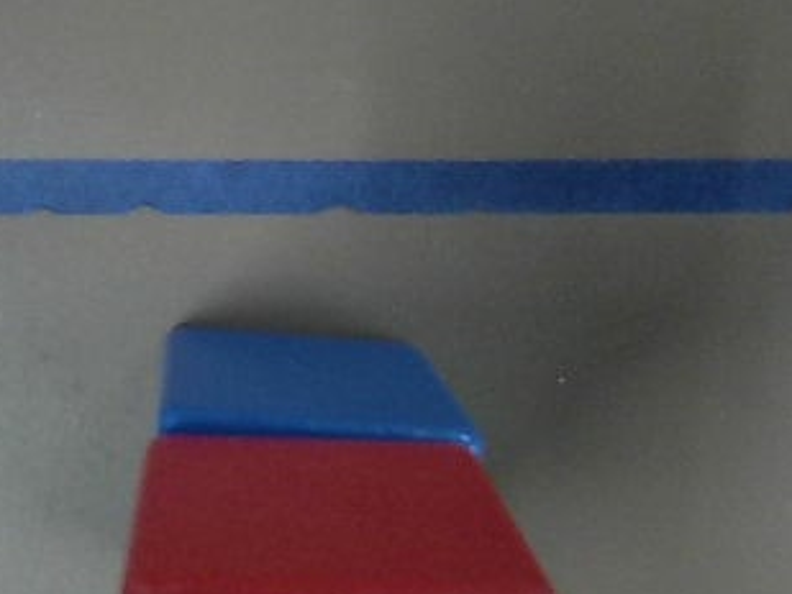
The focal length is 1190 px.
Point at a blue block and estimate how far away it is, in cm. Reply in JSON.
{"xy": [237, 382], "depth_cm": 19.0}
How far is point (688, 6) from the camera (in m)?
0.210
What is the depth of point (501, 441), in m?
0.232
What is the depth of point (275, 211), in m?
0.217
